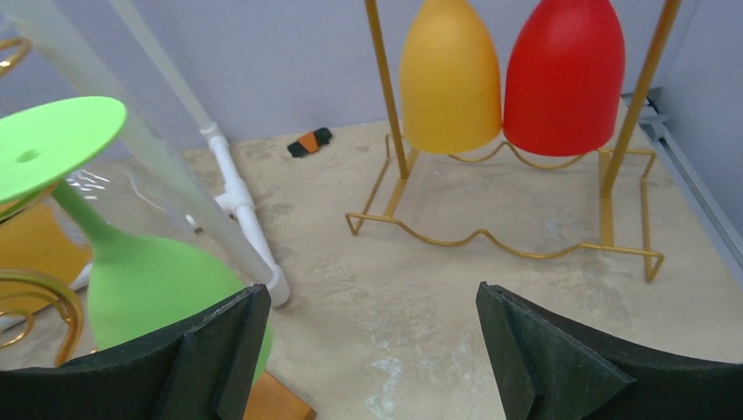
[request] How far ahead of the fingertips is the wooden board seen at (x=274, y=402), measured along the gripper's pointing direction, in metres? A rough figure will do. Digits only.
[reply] 0.04
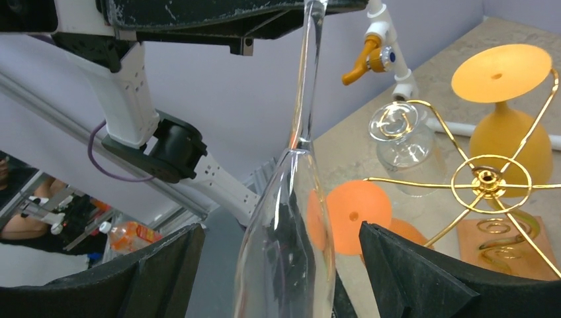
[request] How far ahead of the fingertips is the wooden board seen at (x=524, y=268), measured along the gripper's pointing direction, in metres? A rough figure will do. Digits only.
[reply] 0.07
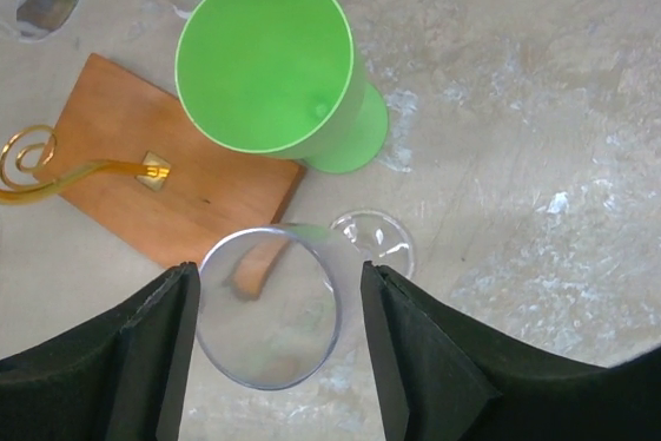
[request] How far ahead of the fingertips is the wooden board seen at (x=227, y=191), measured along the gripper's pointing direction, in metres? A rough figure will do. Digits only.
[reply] 0.17
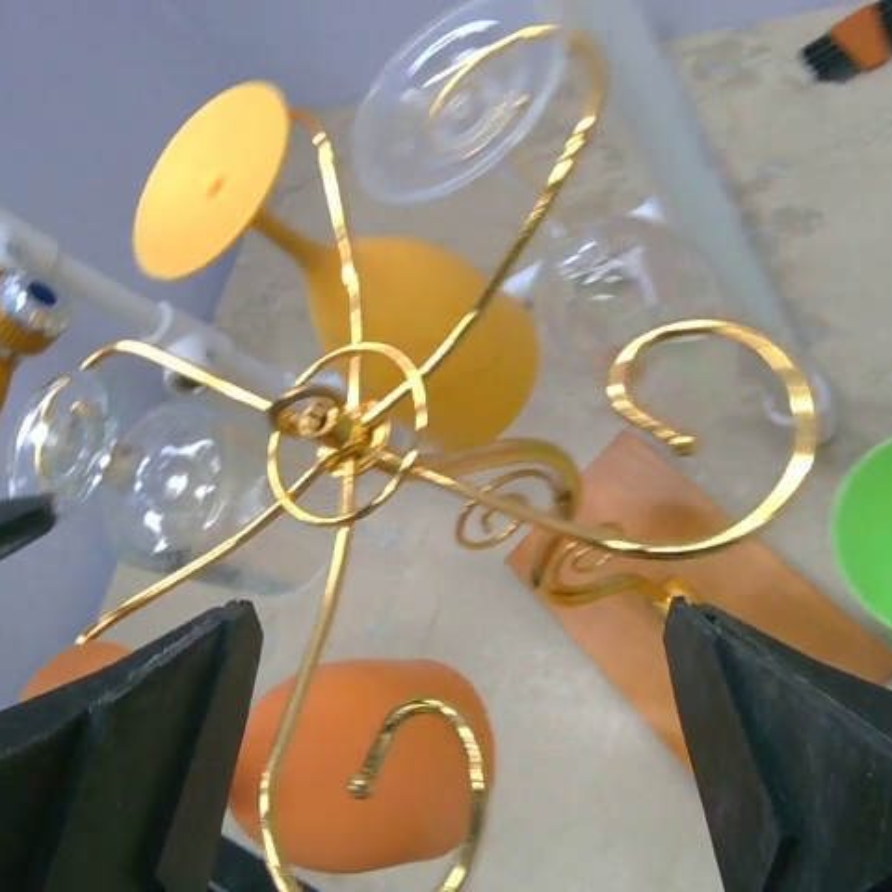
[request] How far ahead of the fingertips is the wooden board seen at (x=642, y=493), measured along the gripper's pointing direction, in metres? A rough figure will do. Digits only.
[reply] 0.26
